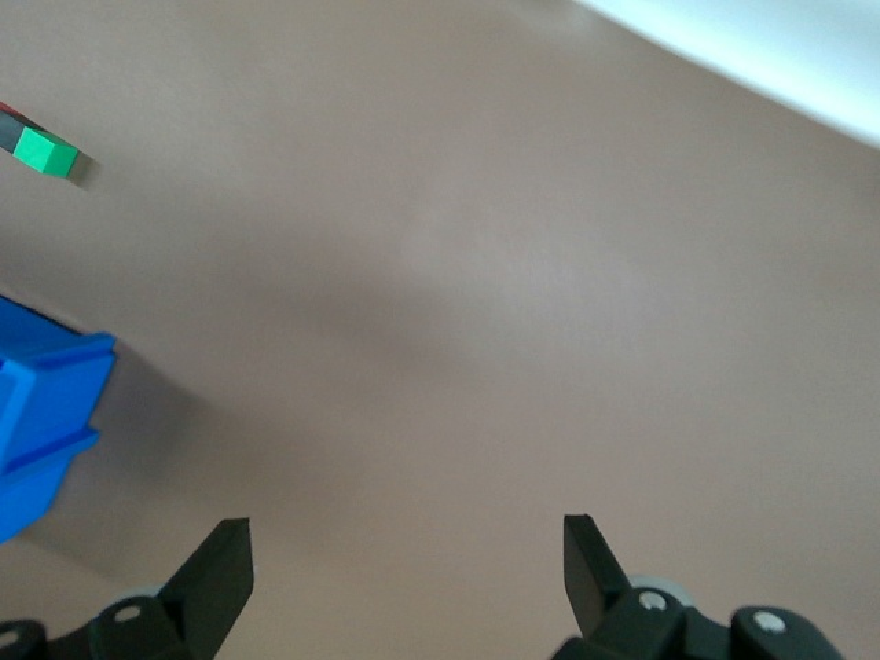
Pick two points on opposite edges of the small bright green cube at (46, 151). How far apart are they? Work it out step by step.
Physical span: about 4.1 cm
Endpoints: (37, 170), (54, 136)
Apparent span = sqrt((54 - 37)^2 + (170 - 136)^2) = 38 px
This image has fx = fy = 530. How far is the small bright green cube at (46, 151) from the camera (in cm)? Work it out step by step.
Depth = focal length * physical span / apparent span = 530 * 4.1 / 38 = 57.2 cm
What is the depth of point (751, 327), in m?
0.580
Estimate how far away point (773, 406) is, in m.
0.589
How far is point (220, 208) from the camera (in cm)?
59.5
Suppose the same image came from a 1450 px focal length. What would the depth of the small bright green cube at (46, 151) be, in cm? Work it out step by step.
Depth = focal length * physical span / apparent span = 1450 * 4.1 / 38 = 156.4 cm
